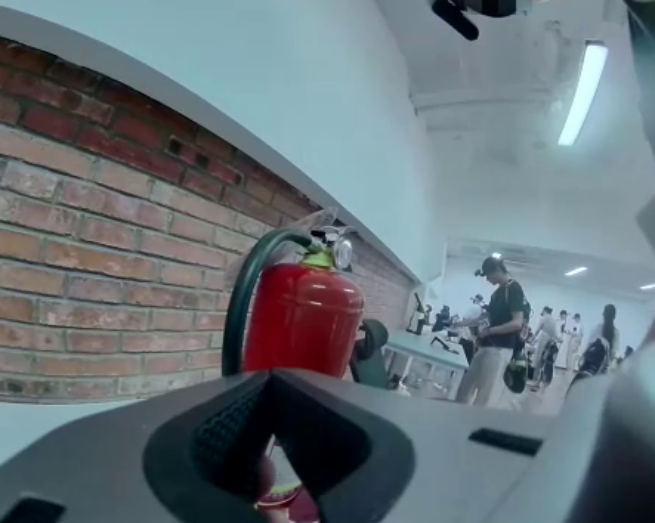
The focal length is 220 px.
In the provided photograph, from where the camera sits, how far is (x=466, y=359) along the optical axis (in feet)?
6.109

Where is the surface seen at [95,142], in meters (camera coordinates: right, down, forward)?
(-0.426, -0.239, 0.246)

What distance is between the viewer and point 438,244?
10.181ft

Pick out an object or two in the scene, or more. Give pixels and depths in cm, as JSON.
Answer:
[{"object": "extinguisher", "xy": [300, 316], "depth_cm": 22.0}]

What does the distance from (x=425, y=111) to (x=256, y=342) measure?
235.0cm

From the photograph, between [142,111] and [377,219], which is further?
[377,219]

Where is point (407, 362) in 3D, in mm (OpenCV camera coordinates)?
(1147, 1379, 3000)

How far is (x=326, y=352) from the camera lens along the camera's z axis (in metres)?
0.227

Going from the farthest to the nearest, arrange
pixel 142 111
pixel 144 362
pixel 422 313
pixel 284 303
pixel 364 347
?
pixel 422 313 → pixel 364 347 → pixel 144 362 → pixel 142 111 → pixel 284 303

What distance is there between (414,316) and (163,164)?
309.8 centimetres

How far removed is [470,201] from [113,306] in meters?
3.526

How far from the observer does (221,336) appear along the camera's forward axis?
0.585 metres

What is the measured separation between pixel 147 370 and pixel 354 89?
1200 millimetres

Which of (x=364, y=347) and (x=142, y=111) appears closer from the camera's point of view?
(x=142, y=111)

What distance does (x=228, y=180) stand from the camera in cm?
54.0

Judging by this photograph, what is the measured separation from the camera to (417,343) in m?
2.200

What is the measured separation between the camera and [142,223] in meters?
0.362

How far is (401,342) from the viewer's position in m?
2.121
